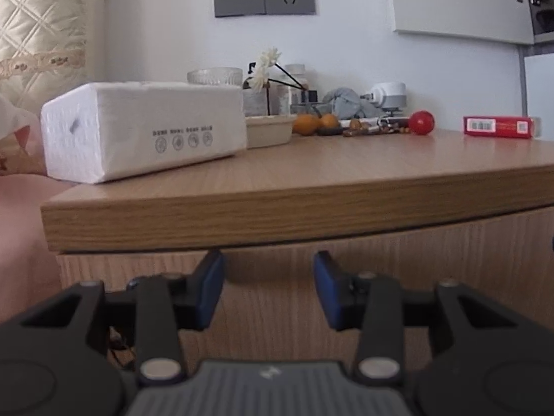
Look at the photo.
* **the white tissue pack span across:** 5 cm
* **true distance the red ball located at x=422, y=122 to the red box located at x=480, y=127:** 7 cm
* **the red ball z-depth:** 41 cm
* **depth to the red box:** 36 cm
